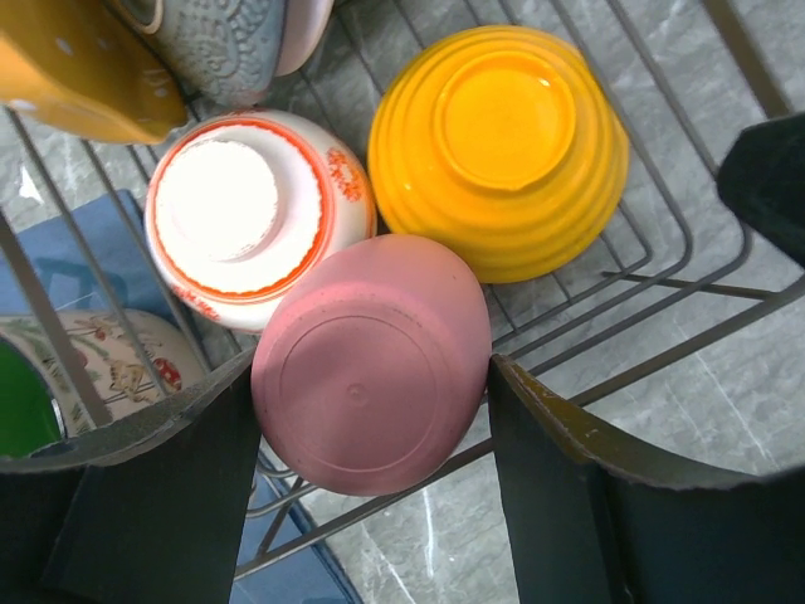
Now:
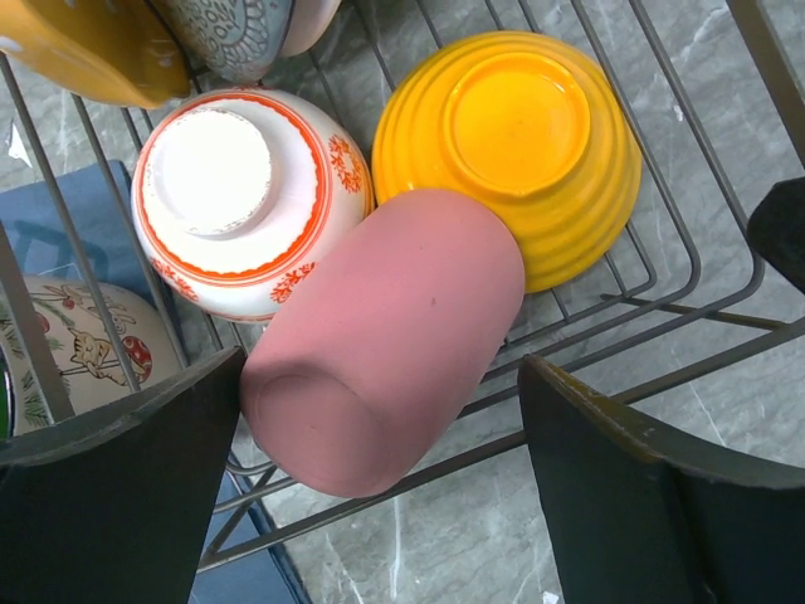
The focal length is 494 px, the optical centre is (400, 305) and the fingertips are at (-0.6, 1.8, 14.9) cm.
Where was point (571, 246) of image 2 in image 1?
[568, 229]
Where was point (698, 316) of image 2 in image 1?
[694, 289]
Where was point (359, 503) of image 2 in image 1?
[388, 498]
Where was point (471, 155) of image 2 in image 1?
[463, 155]
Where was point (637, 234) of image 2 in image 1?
[630, 211]
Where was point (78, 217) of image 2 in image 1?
[96, 248]
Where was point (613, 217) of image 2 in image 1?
[605, 198]
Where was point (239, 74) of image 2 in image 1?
[234, 101]
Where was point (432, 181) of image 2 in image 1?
[428, 181]
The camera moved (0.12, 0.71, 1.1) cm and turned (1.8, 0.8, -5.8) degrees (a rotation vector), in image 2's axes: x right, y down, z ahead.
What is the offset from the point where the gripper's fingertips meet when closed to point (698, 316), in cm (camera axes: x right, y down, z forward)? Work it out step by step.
Match in image 1: (694, 289)
Lens distortion: small
With the camera's turn undone = (694, 289) rotated by (-1.8, -0.8, 5.8) degrees = (684, 334)
Parallax in y = 334 − 316 = 18 px
Pixels from centre = 334 − 305 = 29 px
Depth = (focal length × move down − pixels from centre × move ahead) ÷ parallax = (494 × 0.71 − 29 × 1.1) ÷ 18 = (350.74 − 31.9) ÷ 18 = 318.84 ÷ 18 = 17.7 cm
Right of the camera = (x − centre x) × depth ÷ focal length = (698 − 400) × 17.7 ÷ 494 = 10.7 cm
Down from the camera = (y − centre y) × depth ÷ focal length = (316 − 305) × 17.7 ÷ 494 = 0.4 cm
From the fingertips = (right, down, depth) − fingertips = (10.7, 0.4, 17.7) − (-0.6, 1.8, 14.9) = (11.3, -1.4, 2.8) cm
Between the fingers? no
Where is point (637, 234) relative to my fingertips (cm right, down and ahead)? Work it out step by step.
Match in image 1: (630, 211)
Lens distortion: small
With the camera's turn undone = (630, 211) rotated by (-1.8, -0.8, 5.8) degrees = (628, 251)
Parallax in y = 251 − 234 = 17 px
Pixels from centre = 251 − 305 = -54 px
Depth = (focal length × move down − pixels from centre × move ahead) ÷ parallax = (494 × 0.71 − (-54) × 1.1) ÷ 17 = (350.74 − (-59.4)) ÷ 17 = 410.14 ÷ 17 = 24.1 cm
Right of the camera = (x − centre x) × depth ÷ focal length = (637 − 400) × 24.1 ÷ 494 = 11.6 cm
Down from the camera = (y − centre y) × depth ÷ focal length = (234 − 305) × 24.1 ÷ 494 = -3.5 cm
From the fingertips = (right, down, depth) − fingertips = (11.6, -3.5, 24.1) − (-0.6, 1.8, 14.9) = (12.2, -5.3, 9.2) cm
Between the fingers? no
